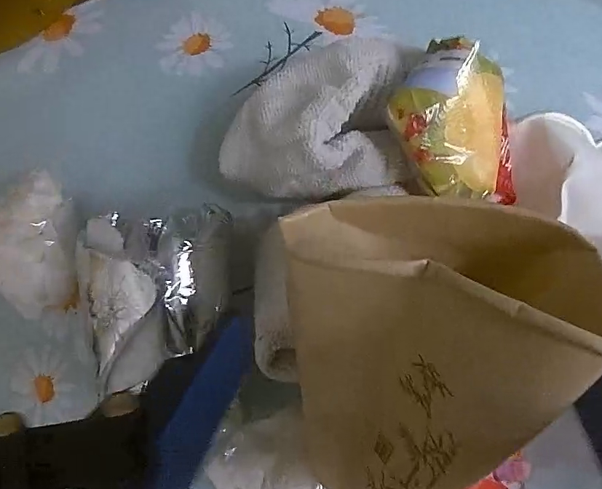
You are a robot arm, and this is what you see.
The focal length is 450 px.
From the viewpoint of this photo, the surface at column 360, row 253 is 0.10 meters away.
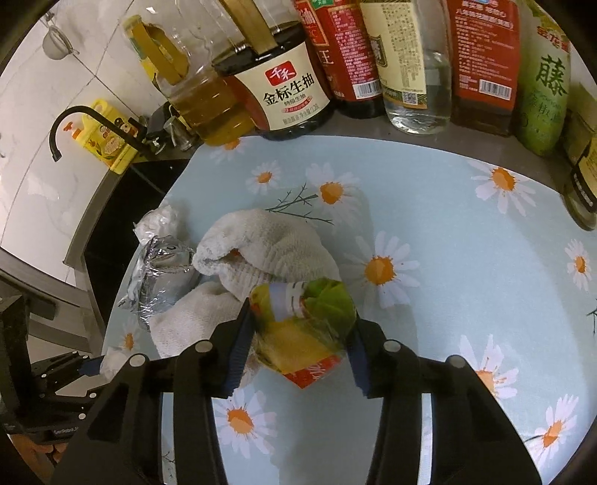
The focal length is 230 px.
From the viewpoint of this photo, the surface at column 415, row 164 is 0.16 meters away.
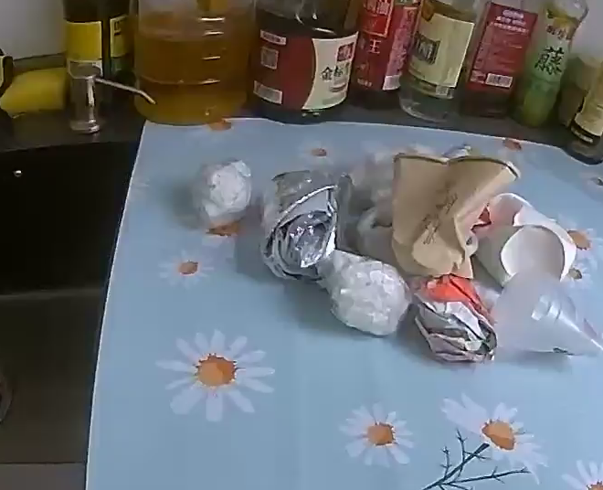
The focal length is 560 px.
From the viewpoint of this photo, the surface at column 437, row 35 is 0.52 meters away.
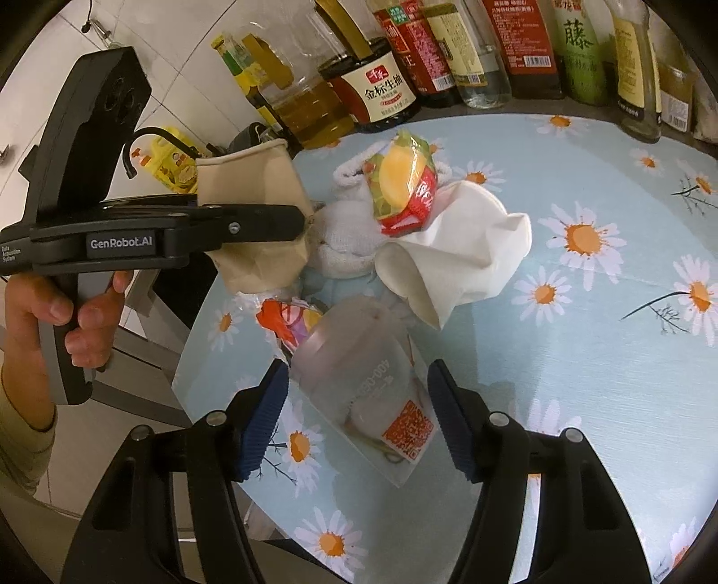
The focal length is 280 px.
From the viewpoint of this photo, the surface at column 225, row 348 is 0.26 meters away.
